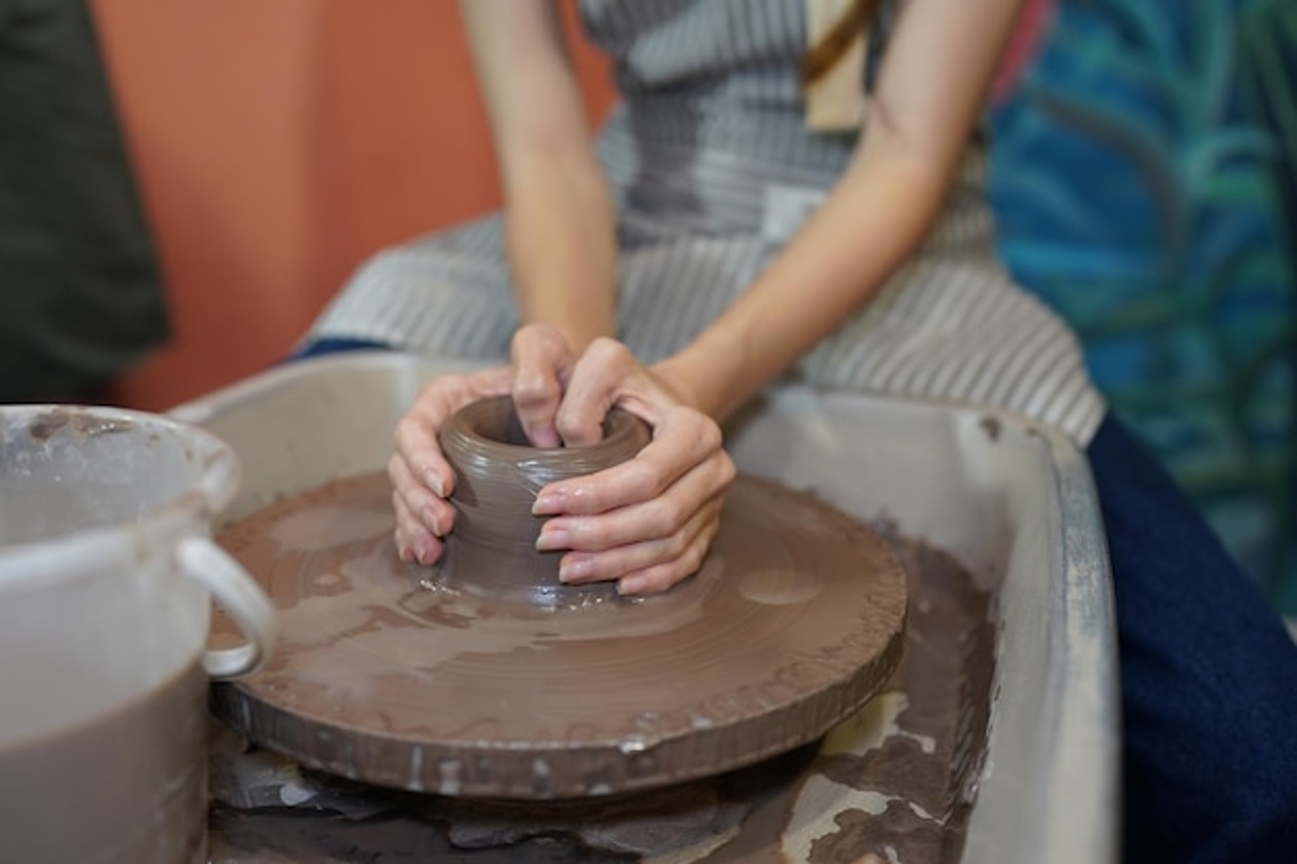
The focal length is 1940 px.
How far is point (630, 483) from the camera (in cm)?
81.4
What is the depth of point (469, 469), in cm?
82.9
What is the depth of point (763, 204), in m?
1.166
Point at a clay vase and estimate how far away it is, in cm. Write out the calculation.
Pixel: (510, 502)
Edges: (494, 599), (512, 400)
Size in the image = √((512 − 494)² + (599 − 400)²) = 200 px
Actual size ≈ 8.5 cm
Depth = focal length × actual size / size in the image = 1940 × 8.5 / 200 = 82.5 cm
